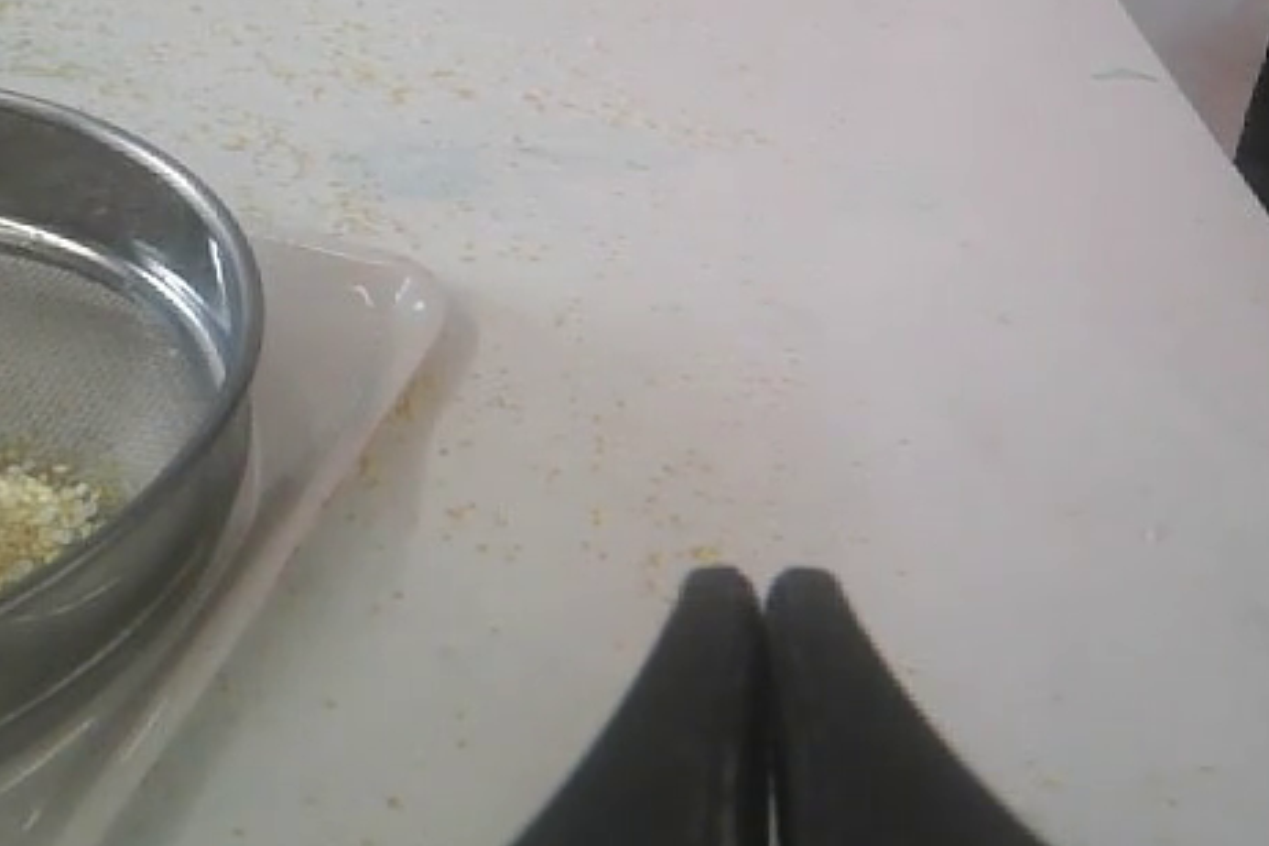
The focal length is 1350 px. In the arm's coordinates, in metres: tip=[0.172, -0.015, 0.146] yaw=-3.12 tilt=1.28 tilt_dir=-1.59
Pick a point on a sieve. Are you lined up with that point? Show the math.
Sieve: at (190, 273)
Spot straight below the gripper: below the image
Offset right in the image ≈ -0.126 m
Offset up in the image ≈ 0.226 m
Image right, in the arm's axes = (cos(yaw), sin(yaw)) = (cos(-3.12), sin(-3.12)) = (-1.000, -0.022)
Image up, in the arm's axes = (-sin(yaw), cos(yaw)) = (0.022, -1.000)
Move = offset right · image right + offset up · image up = -0.126 · (-1.000, -0.022) + 0.226 · (0.022, -1.000) = (0.131, -0.223) m
Goal = tip + move = (0.172, -0.015) + (0.131, -0.223) = (0.303, -0.238) m
Length of the move = √(0.131² + (-0.223)²) = 0.259 m
Lined up (within 0.02 m)? 0.259 ≥ 0.02, so no
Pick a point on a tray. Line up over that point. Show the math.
Tray: at (369, 330)
Spot straight below the gripper: below the image
Offset right in the image ≈ -0.081 m
Offset up in the image ≈ 0.234 m
Image right, in the arm's axes = (cos(yaw), sin(yaw)) = (cos(-3.12), sin(-3.12)) = (-1.000, -0.022)
Image up, in the arm's axes = (-sin(yaw), cos(yaw)) = (0.022, -1.000)
Move = offset right · image right + offset up · image up = -0.081 · (-1.000, -0.022) + 0.234 · (0.022, -1.000) = (0.086, -0.232) m
Goal = tip + move = (0.172, -0.015) + (0.086, -0.232) = (0.258, -0.247) m
Length of the move = √(0.086² + (-0.232)²) = 0.247 m
Lined up before the move (within 0.02 m)? 0.247 ≥ 0.02, so no
